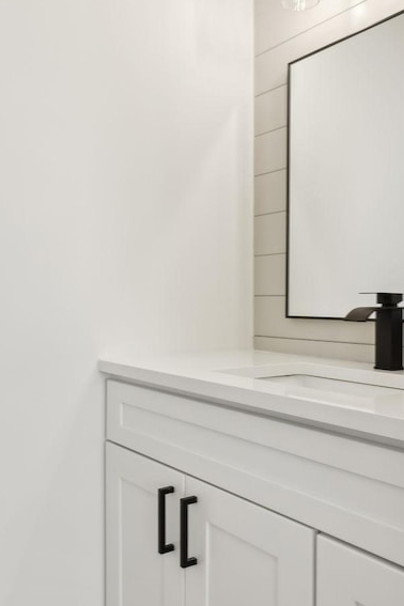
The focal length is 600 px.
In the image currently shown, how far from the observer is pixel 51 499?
1.42 m

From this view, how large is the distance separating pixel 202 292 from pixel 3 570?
0.86 metres

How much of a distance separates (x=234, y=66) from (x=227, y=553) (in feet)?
4.44

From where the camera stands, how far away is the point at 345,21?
1533 mm

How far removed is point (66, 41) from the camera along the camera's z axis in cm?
144

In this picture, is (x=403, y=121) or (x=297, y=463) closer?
(x=297, y=463)

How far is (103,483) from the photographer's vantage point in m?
1.50

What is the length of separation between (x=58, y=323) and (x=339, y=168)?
2.65 ft

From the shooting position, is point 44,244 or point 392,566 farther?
point 44,244

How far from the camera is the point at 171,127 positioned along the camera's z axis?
5.37 ft

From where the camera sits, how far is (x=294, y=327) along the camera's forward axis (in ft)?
5.58

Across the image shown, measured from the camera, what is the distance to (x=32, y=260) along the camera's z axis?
1.39 meters

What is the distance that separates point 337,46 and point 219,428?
1038mm

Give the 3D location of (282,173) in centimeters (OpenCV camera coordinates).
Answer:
(23, -37, 174)

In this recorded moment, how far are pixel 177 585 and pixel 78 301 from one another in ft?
2.21

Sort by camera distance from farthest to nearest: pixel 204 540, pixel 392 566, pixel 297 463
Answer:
pixel 204 540 → pixel 297 463 → pixel 392 566

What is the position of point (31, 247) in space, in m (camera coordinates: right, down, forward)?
(-0.40, -0.13, 1.39)

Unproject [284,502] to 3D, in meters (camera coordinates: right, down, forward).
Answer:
(0.13, 0.31, 0.95)

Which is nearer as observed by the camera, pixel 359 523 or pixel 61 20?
pixel 359 523

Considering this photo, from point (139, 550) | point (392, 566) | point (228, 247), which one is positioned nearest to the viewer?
point (392, 566)

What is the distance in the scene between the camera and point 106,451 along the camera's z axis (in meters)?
1.50

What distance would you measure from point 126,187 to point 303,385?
2.18 ft

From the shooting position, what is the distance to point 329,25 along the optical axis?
1.58 metres
